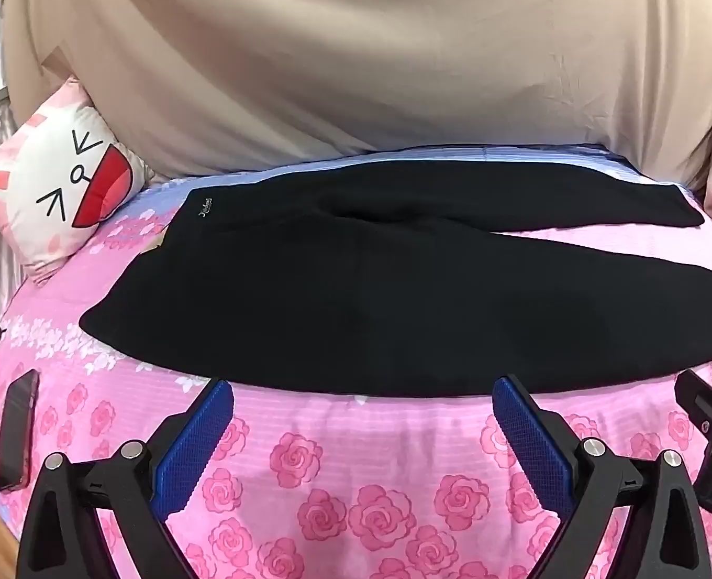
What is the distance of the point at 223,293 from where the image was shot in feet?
0.973

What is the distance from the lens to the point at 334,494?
163 millimetres

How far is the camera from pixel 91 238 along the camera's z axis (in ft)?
1.672

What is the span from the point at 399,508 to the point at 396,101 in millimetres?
464

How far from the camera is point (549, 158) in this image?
0.461 meters

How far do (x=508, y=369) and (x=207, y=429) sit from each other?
7.67 inches

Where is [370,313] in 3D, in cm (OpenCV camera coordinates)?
(1.1, 1.9, 25.9)

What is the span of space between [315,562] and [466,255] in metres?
0.276

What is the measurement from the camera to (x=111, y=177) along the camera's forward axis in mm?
499

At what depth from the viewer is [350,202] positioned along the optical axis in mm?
354

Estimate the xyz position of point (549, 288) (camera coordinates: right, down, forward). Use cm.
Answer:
(17.2, -0.1, 25.3)

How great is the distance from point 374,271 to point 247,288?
121 millimetres

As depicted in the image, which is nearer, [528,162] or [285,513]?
[285,513]

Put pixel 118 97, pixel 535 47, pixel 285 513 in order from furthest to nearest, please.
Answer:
pixel 118 97 > pixel 535 47 > pixel 285 513

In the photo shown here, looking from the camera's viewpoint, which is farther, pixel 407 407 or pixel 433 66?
pixel 433 66

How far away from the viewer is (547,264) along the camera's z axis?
0.276m

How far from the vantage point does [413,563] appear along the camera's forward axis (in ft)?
0.414

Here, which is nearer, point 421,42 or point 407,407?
point 407,407

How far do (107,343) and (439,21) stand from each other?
542mm

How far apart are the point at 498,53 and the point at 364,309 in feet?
1.245

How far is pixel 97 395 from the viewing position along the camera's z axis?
22.6 centimetres

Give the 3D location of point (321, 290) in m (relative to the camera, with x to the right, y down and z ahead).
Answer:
(-0.030, 0.001, 0.284)

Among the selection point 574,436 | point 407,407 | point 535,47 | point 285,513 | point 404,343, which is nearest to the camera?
point 574,436
